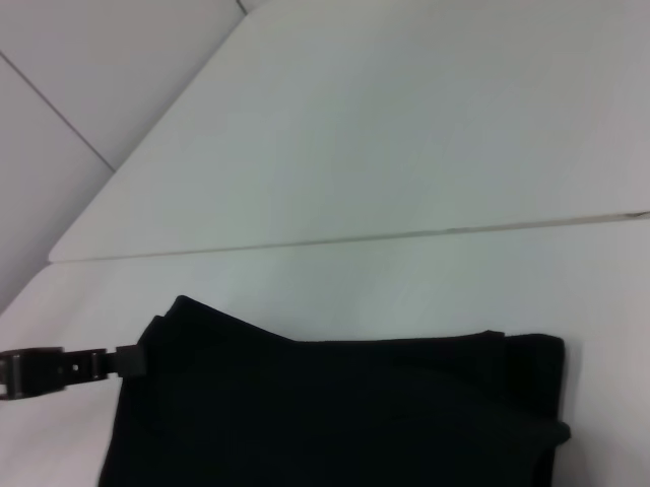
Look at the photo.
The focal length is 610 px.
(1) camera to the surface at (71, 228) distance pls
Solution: That's 81.7 cm.
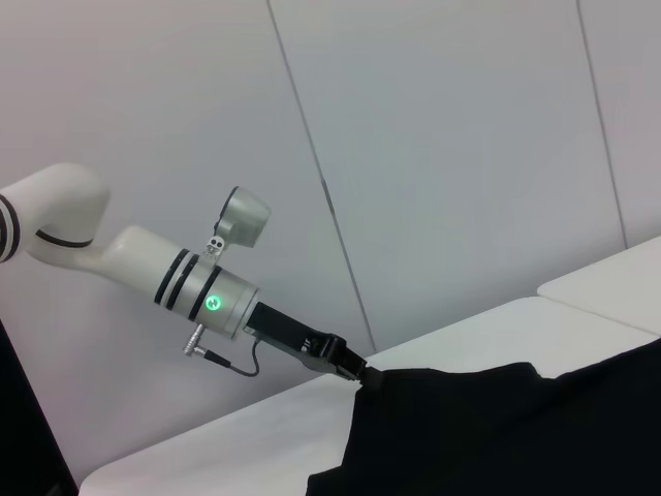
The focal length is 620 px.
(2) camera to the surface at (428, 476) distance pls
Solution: That's 49.7 cm.
